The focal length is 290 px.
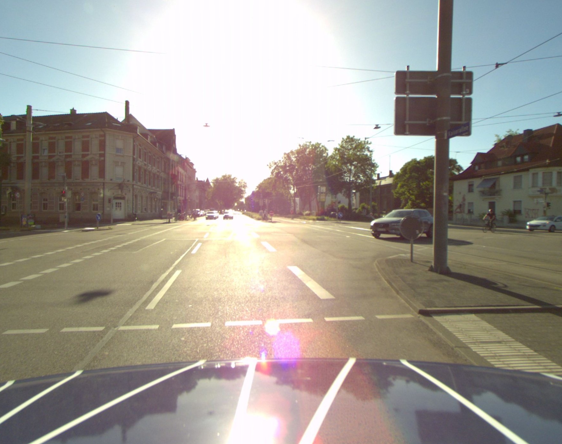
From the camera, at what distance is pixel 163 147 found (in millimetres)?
51720

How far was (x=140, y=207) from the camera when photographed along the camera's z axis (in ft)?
126

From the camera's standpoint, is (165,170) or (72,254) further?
(165,170)

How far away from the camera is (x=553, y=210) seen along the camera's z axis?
38013 mm

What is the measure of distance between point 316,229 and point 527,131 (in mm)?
40221

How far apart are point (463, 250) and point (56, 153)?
42358 mm

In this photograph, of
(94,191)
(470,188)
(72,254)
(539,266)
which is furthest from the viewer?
(470,188)

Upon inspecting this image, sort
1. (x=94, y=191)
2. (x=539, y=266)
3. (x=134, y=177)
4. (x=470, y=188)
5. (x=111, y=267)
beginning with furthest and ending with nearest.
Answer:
(x=470, y=188), (x=134, y=177), (x=94, y=191), (x=539, y=266), (x=111, y=267)

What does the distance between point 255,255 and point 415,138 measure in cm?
620

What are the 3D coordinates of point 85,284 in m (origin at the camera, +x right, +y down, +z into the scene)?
(-4.50, 1.42, 6.28)

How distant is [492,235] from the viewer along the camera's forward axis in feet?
65.0

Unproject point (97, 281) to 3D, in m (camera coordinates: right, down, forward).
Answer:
(-4.37, 1.41, 6.56)

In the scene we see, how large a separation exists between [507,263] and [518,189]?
4012 centimetres

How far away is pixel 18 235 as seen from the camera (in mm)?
17238

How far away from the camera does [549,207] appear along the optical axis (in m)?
37.9

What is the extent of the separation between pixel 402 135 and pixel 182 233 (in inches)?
621

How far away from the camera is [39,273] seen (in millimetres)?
7260

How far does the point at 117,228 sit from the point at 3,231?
25.9 feet

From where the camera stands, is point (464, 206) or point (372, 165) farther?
point (372, 165)

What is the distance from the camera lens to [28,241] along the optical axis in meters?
14.1

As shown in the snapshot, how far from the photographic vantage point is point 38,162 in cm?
3411

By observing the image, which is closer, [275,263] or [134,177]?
[275,263]

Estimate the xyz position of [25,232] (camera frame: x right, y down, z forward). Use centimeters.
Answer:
(-1867, 81, 1951)
